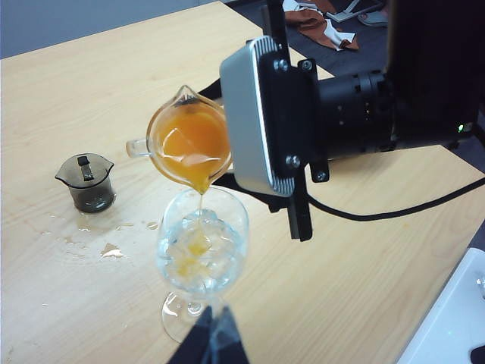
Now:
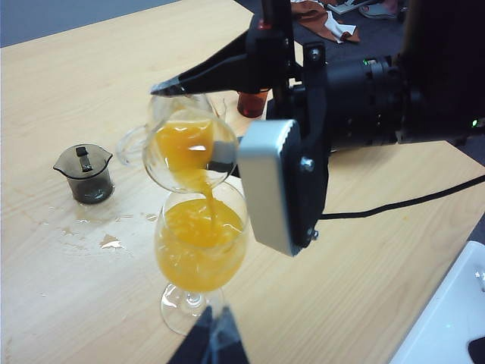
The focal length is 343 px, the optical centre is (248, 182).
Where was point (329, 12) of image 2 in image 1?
[328, 20]
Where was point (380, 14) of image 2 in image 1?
[379, 22]
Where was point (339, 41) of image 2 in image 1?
[338, 48]
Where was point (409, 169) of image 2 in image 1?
[409, 176]
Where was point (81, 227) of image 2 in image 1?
[82, 235]
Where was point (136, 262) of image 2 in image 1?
[136, 270]
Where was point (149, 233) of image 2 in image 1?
[150, 242]
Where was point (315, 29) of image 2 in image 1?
[314, 37]
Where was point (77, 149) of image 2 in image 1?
[79, 159]
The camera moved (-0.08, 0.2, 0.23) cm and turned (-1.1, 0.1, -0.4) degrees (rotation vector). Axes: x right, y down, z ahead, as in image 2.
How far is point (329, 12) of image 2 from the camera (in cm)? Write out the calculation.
Same point in image 1: (328, 20)
Lens distortion: small
With the camera's turn undone = (328, 20) rotated by (1.1, -0.1, 0.4) degrees = (329, 13)
Parallax in y = 13 - 12 = 1 px, too small to triangulate
Depth ≈ 266.7 cm
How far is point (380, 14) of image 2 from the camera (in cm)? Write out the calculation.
Same point in image 1: (379, 22)
Lens distortion: small
With the camera's turn undone = (379, 22) rotated by (1.1, -0.1, 0.4) degrees = (381, 15)
Parallax in x = 381 - 380 = 1 px, too small to triangulate
Depth ≈ 286.2 cm
